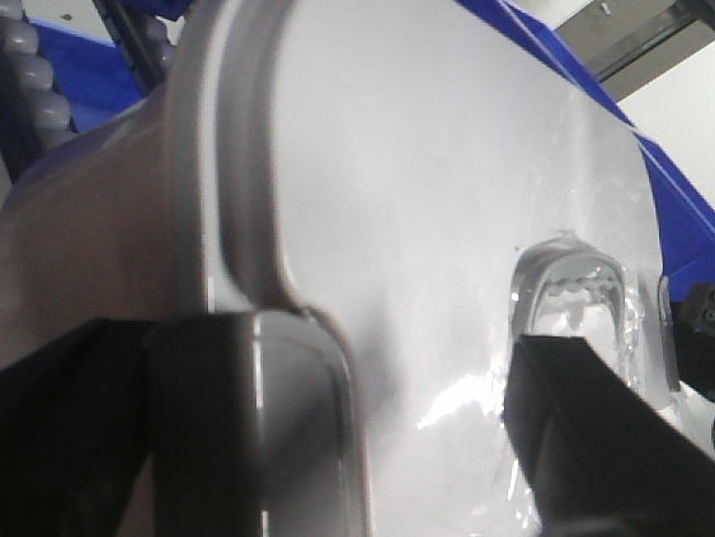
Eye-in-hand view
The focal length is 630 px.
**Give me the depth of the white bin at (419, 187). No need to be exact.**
Roughly 149 millimetres

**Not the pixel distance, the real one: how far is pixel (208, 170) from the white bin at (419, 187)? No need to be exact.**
Roughly 58 millimetres

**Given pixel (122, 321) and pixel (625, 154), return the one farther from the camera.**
Pixel (625, 154)

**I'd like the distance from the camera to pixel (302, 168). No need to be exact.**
Roughly 116 millimetres

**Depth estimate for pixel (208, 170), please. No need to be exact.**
Roughly 108 millimetres

